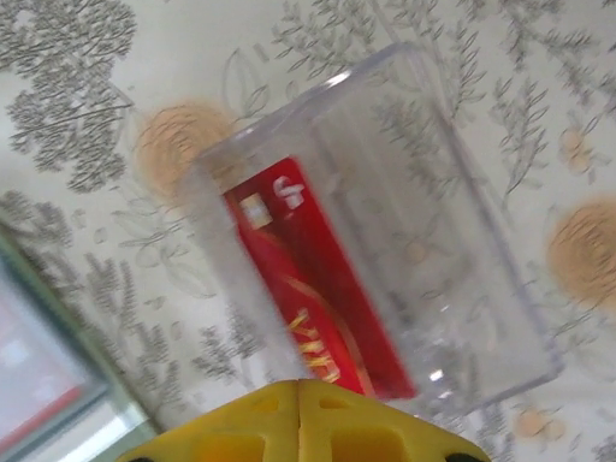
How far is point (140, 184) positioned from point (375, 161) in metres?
0.093

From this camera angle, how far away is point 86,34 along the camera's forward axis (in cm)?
17.4

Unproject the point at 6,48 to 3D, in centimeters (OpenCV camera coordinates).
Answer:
(-11.5, -6.9, 17.2)

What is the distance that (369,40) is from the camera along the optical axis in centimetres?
18.4

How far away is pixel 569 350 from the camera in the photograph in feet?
0.660

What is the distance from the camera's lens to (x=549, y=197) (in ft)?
0.639

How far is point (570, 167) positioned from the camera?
19.5 cm

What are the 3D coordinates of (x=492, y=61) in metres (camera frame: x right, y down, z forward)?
(0.074, -0.068, 0.188)

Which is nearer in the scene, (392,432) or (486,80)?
(392,432)

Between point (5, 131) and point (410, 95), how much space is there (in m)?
0.158

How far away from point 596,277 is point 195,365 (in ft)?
0.557

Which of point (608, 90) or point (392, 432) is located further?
point (608, 90)

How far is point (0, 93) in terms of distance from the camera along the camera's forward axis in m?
0.173

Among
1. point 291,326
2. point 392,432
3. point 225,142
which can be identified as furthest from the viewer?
point 225,142

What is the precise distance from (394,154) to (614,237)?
0.100 m

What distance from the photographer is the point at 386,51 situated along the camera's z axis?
0.605 ft

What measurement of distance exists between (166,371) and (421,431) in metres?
0.141

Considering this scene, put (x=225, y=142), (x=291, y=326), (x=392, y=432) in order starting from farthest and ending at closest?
(x=225, y=142) → (x=291, y=326) → (x=392, y=432)

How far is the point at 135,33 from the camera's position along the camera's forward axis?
0.176 metres

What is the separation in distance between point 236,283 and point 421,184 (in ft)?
0.275

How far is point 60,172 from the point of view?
0.178m

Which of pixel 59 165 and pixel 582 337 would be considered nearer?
pixel 59 165

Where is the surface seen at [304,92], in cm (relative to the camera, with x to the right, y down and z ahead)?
(-0.1, -5.4, 18.3)
